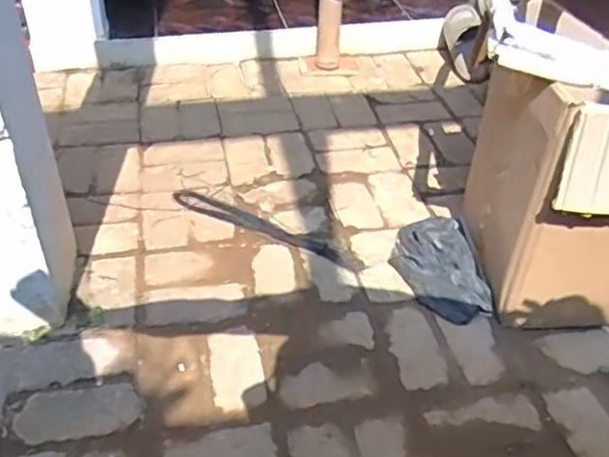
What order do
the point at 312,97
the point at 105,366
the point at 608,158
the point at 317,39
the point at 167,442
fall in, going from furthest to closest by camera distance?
the point at 317,39, the point at 312,97, the point at 105,366, the point at 167,442, the point at 608,158

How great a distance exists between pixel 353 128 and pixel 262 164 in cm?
30.2

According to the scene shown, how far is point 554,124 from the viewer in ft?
3.20

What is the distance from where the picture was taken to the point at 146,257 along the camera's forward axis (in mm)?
1333

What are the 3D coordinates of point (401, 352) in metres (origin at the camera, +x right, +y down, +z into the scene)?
(0.174, 0.224, 1.165)

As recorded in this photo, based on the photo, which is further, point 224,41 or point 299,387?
point 224,41

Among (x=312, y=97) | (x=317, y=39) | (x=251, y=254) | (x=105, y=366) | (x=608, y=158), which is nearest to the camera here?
(x=608, y=158)

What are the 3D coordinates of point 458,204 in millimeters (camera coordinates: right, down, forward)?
(357, -56, 1499)

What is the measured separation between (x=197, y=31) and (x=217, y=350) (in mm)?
1297

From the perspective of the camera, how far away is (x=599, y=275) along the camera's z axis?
108.3 centimetres

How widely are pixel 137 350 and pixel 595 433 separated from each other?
2.562ft

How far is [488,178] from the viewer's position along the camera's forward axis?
121.1cm

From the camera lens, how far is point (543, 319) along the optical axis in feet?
3.96

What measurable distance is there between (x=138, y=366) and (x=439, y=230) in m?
0.69

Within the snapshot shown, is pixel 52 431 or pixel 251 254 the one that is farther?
pixel 251 254

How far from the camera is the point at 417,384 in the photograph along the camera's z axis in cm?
111.2

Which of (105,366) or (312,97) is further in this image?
(312,97)

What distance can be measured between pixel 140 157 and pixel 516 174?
98.5 cm

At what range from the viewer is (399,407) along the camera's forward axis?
42.15 inches

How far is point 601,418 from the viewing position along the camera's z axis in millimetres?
1068

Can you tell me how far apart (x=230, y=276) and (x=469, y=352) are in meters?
0.49

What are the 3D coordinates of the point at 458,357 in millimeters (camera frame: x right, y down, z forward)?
(277, 231, 1161)

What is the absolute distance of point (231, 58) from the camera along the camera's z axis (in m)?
2.16
